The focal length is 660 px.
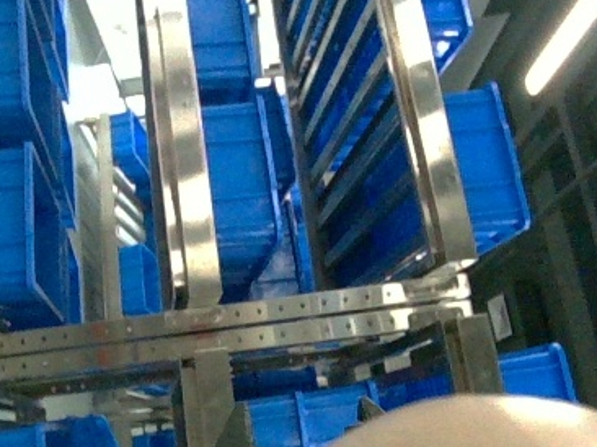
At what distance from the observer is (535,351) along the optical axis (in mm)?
1408

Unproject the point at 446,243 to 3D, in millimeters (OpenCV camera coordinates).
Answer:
(311, 46, 1433)

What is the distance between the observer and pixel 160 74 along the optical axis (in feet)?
5.08

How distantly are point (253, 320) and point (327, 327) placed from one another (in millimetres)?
170

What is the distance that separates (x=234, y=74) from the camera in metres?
1.62

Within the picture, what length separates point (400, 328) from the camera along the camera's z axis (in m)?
1.52

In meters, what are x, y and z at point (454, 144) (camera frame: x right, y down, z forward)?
(0.361, -0.182, 1.597)

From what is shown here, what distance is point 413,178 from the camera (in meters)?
1.51

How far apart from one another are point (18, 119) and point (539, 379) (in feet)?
4.42

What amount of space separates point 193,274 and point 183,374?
0.701 ft

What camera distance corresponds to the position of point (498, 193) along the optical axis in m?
1.56

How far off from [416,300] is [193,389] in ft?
1.80

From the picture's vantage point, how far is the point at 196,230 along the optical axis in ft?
4.71

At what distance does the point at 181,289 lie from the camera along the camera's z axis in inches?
56.06

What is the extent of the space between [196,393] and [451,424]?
132.5 cm

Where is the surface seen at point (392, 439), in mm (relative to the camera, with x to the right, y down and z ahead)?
(11, 25, 74)

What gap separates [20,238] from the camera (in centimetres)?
146.4
